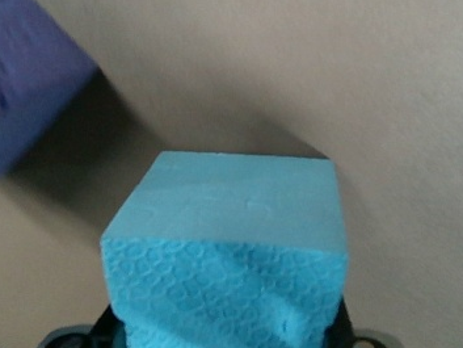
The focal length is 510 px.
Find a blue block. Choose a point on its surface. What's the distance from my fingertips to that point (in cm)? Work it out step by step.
Where the fingertips would meet: at (231, 318), depth ≈ 16.4 cm
Blue block: at (226, 246), depth ≈ 12.1 cm
Forward = object depth − fingertip depth = 12.1 − 16.4 = -4.3 cm
Right of the fingertips ≈ 0.1 cm
Down from the fingertips ≈ -3.4 cm
Straight-line distance = √(forward² + right² + down²) = √((-4.3)² + 0.1² + (-3.4)²) = 5.5 cm
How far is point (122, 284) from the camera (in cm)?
12.4
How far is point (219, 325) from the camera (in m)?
0.127
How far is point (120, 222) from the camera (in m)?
0.128
